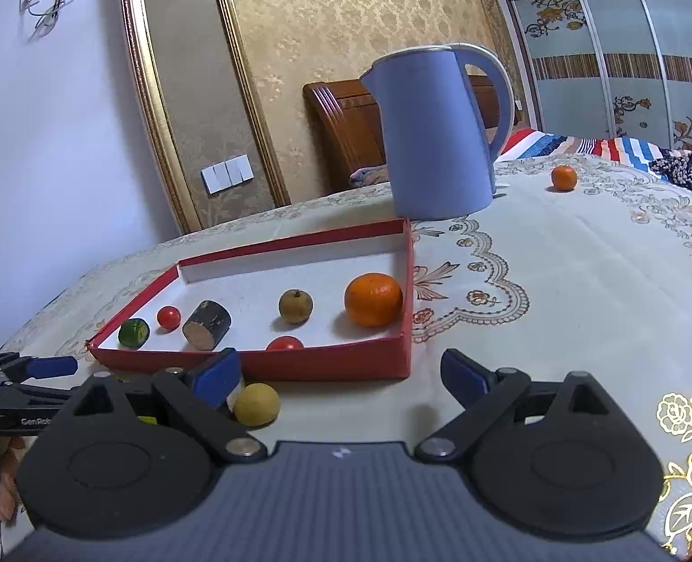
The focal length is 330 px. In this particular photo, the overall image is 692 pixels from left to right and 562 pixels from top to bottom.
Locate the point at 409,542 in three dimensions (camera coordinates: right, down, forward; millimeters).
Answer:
(9, 38, 36)

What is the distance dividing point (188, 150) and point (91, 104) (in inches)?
16.96

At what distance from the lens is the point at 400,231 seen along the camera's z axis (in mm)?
344

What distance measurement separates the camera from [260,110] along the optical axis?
1.06 m

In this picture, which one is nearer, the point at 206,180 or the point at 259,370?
the point at 259,370

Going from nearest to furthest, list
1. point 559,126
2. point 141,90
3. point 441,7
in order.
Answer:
point 141,90
point 441,7
point 559,126

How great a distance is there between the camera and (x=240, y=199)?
110.5 cm

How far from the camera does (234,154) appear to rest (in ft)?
3.45

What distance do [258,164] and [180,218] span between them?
1.125 feet

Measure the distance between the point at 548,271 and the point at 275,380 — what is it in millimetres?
238

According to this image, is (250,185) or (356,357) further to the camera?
(250,185)

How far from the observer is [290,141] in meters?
1.21

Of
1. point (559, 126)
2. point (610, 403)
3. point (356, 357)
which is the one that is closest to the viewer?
point (610, 403)

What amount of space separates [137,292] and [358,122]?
1115mm

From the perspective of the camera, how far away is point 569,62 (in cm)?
215.9

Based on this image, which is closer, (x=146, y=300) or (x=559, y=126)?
(x=146, y=300)

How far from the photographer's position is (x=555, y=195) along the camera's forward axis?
40.0cm

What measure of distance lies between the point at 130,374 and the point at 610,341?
393mm

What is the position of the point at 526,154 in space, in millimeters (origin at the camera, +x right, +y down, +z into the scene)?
(897, -619, 1377)

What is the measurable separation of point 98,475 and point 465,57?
506 millimetres

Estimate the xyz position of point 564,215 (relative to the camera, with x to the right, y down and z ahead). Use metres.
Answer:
(0.267, -0.077, 0.335)

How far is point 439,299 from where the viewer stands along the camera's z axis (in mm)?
261

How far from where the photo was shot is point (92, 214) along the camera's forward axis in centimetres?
85.3
